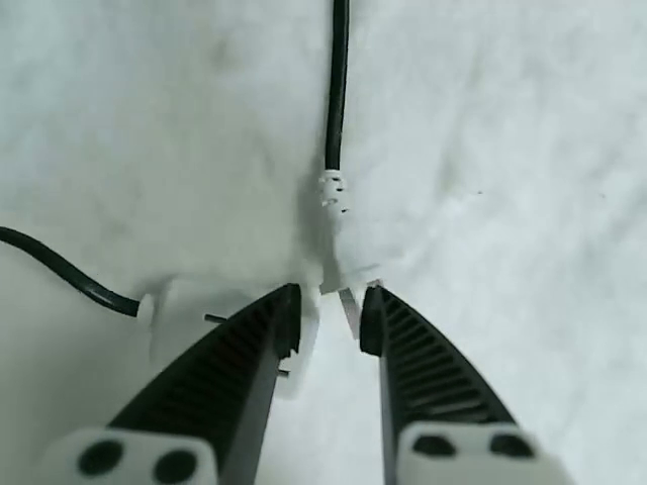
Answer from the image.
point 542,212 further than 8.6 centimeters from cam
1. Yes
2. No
1.
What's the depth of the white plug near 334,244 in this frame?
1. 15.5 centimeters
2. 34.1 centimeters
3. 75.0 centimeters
1.
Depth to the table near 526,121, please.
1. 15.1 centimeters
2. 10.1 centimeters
1.
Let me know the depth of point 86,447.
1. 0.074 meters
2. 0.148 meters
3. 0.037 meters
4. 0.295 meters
1.
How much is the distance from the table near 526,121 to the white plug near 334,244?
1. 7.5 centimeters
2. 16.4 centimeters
1.
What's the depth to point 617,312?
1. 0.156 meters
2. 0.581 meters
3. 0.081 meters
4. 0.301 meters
1.
